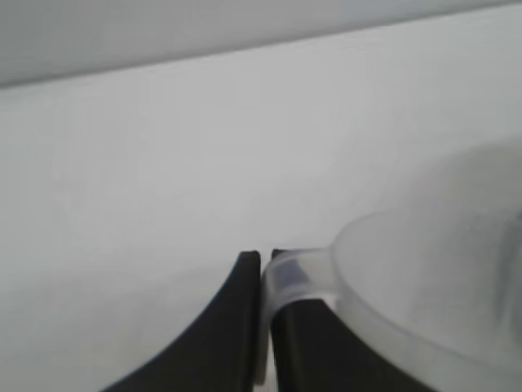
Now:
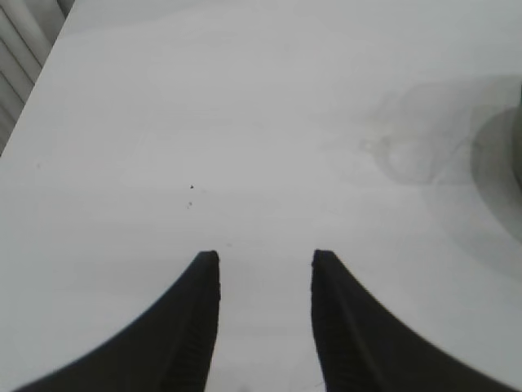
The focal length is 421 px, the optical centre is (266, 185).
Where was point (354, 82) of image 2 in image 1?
[223, 230]
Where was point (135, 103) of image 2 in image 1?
out of view
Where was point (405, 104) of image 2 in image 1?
[341, 255]
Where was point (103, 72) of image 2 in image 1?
out of view
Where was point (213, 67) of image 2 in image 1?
out of view
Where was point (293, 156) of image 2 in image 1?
out of view
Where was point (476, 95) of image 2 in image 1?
[456, 199]
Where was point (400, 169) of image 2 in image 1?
out of view
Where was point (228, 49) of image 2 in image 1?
out of view
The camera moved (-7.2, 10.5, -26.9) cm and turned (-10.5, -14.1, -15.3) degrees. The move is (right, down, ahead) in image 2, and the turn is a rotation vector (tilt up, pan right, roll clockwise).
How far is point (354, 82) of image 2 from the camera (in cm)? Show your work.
Same point in image 1: (223, 230)
Lens distortion: small
Without the rotation = (223, 230) rotated by (10.5, 14.1, 15.3) degrees = (326, 154)
Parallax in y = 154 - 82 = 72 px
Pixels from centre = 154 - 185 = -31 px
Depth = (focal length · move down - pixels from centre · move ahead) / parallax = (421 · 10.5 - (-31) · (-26.9)) / 72 = (4420.5 - 833.9) / 72 = 3586.6 / 72 = 49.8 cm
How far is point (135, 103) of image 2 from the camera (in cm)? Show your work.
Same point in image 1: out of view, so can't triangulate
Depth ≈ 47.9 cm
